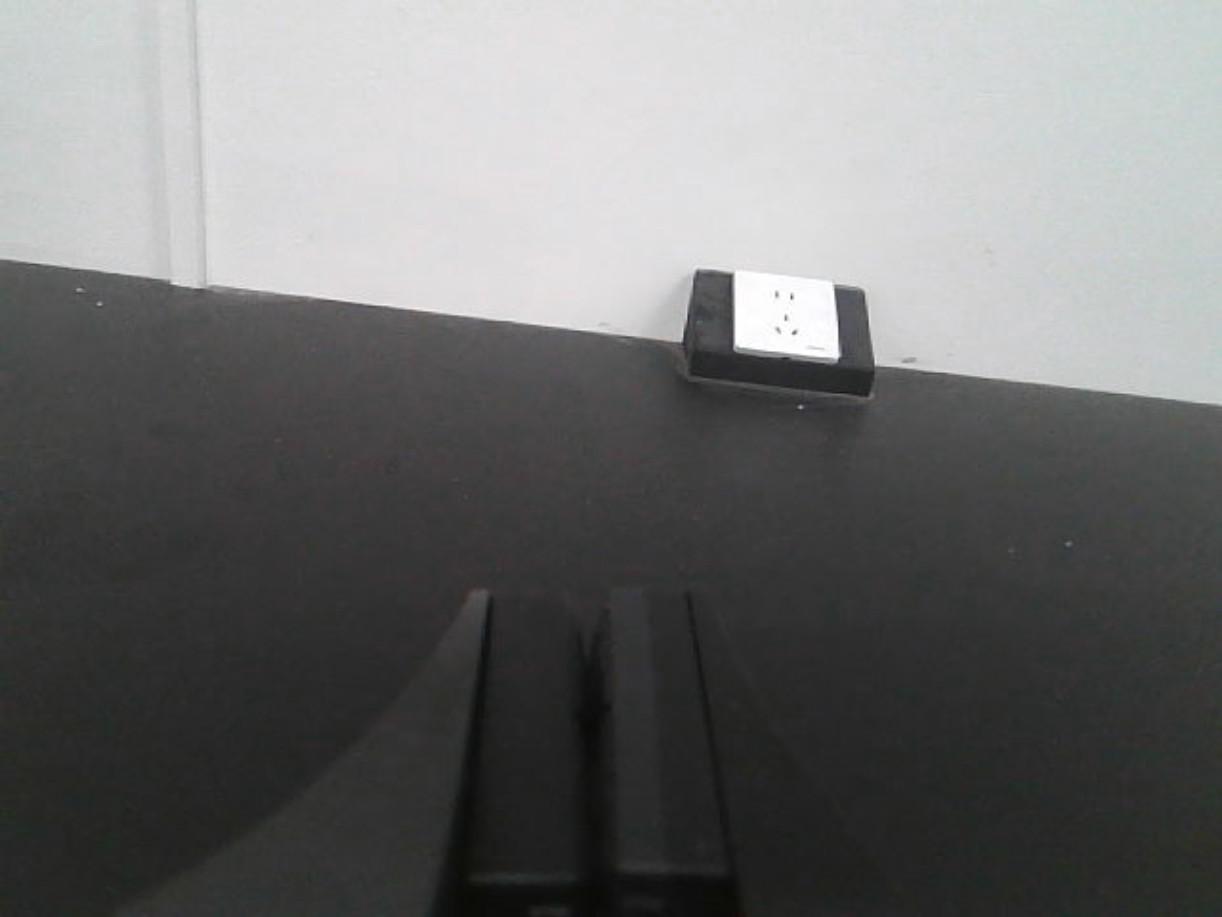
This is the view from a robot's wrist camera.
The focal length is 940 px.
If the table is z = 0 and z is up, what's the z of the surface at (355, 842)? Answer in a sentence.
It's 195 millimetres up.
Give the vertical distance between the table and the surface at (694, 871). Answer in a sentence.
It's 194 millimetres up.
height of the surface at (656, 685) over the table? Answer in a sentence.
Its height is 193 millimetres.
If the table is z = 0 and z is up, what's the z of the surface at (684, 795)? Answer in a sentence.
It's 194 millimetres up.
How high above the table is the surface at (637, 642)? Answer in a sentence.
Its height is 193 millimetres.
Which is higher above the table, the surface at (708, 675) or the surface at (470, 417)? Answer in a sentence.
It's the surface at (708, 675).
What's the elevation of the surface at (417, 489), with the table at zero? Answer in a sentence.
It's 0 millimetres up.
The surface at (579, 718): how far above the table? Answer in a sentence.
It's 190 millimetres up.
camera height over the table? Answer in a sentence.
It's 254 millimetres up.
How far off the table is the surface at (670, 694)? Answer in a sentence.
Its height is 193 millimetres.
